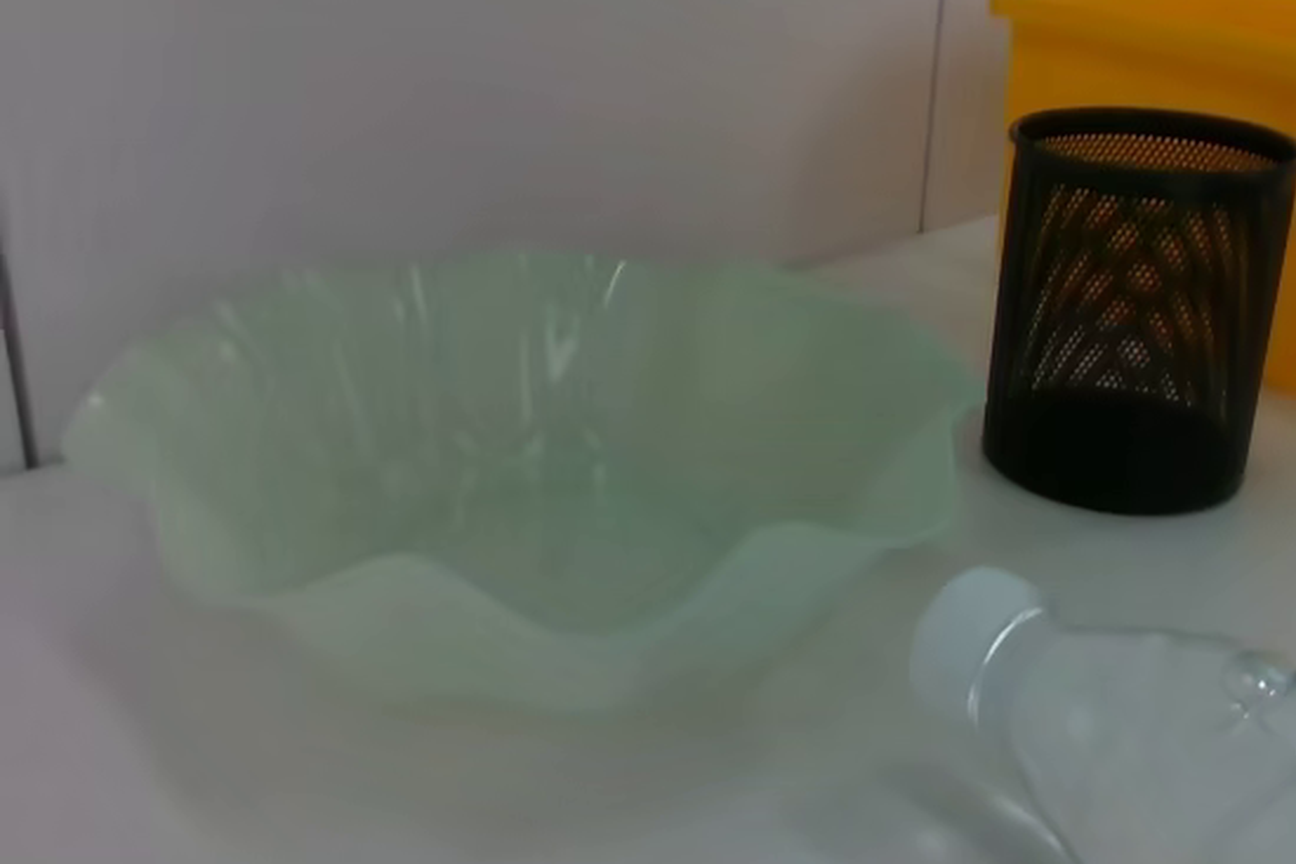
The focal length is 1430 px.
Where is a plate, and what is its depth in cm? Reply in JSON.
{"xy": [545, 464], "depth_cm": 42.4}
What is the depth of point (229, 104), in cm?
42.9
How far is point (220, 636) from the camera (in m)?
0.34
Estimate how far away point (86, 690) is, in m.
0.32
